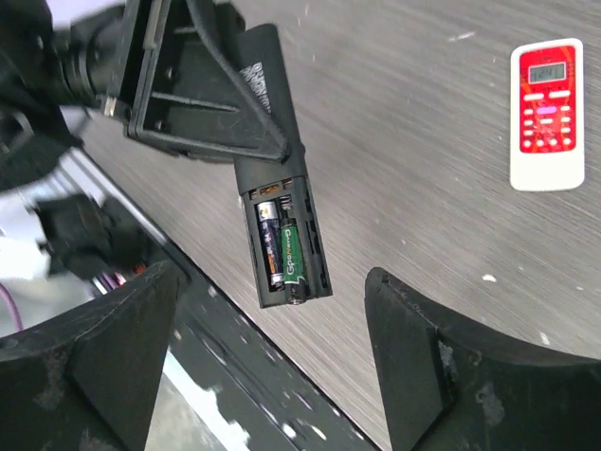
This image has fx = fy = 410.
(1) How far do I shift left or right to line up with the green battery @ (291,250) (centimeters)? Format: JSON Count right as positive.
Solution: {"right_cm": 1.0}
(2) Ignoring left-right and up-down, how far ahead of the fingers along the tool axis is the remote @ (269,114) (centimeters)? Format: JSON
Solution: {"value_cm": 9.3}
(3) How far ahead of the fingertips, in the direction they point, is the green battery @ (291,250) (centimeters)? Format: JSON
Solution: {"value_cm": 4.0}
